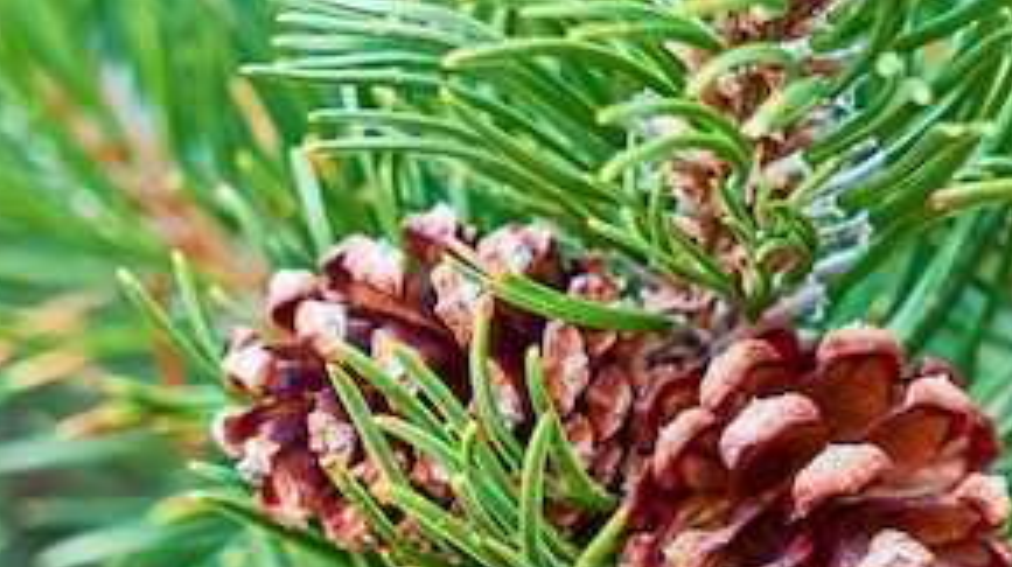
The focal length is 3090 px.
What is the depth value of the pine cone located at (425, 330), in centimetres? 29.7 cm
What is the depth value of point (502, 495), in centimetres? 28.2 cm
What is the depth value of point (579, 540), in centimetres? 29.9 cm
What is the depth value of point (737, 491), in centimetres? 28.8 cm
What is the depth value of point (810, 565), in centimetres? 29.0 cm
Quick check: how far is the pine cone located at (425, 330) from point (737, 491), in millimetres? 34 mm
